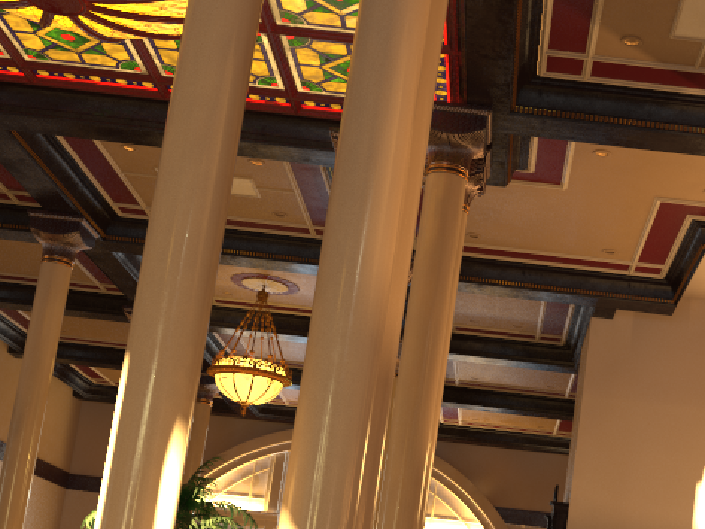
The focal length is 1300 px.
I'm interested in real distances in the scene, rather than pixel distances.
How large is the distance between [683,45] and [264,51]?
3603 mm

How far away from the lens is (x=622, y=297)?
16.0 metres

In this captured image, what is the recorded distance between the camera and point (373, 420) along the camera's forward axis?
6770 mm

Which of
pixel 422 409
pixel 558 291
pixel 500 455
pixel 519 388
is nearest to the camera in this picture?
pixel 422 409

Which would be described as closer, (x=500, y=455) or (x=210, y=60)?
(x=210, y=60)

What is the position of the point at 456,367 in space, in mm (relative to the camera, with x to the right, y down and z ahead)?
(1806, 1739, 22046)

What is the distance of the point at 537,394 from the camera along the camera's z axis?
76.1ft

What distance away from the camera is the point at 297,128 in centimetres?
1292

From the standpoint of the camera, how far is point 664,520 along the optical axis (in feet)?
52.5

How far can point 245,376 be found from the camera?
17973 mm

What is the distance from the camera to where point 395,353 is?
6.96 m

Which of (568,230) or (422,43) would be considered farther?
(568,230)

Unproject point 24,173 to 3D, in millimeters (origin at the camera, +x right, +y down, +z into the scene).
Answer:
(-3498, -923, 14895)

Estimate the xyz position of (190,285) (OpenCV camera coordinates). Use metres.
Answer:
(-0.74, 0.11, 6.20)

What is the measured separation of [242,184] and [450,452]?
14064 millimetres

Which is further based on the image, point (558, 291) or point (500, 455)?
point (500, 455)

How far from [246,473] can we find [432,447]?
55.6 ft

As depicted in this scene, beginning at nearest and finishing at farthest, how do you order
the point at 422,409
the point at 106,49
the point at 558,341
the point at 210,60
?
the point at 210,60 → the point at 422,409 → the point at 106,49 → the point at 558,341

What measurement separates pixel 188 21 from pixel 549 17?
441 cm

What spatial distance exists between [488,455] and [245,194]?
13.9 meters

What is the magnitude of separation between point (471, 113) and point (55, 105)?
426 cm

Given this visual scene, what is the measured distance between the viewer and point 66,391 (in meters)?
27.9

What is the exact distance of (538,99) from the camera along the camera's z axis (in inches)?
448
